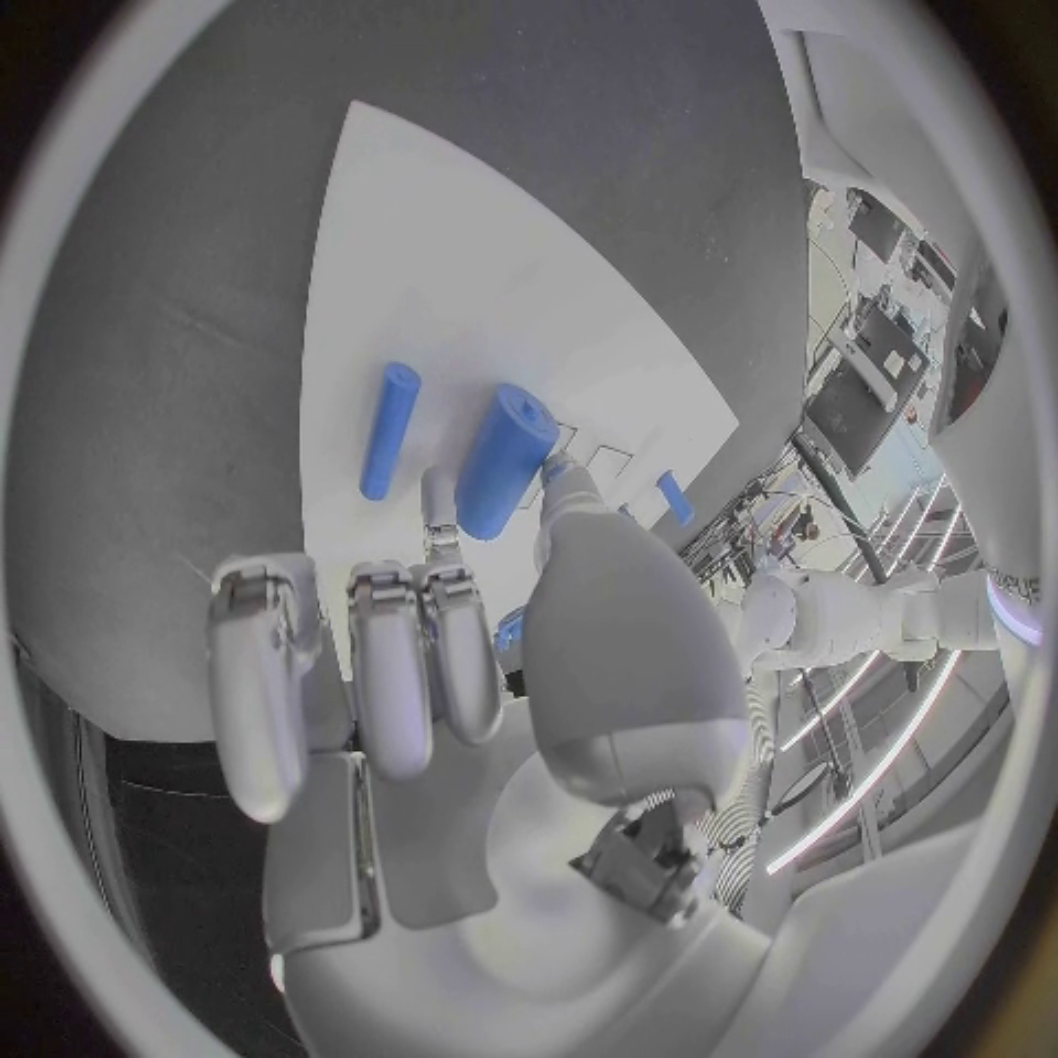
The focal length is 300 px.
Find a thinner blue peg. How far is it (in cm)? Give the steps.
Pixel: (389, 426)
Edge pixels: (376, 499), (404, 365)
Apparent size = √((404 - 376)² + (499 - 365)²) = 137 px
True size ≈ 5.0 cm
Depth = focal length · true size / apparent size = 300 · 5.0 / 137 = 10.9 cm
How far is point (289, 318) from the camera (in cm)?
7.7
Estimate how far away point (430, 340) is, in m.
0.105
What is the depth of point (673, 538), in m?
0.484
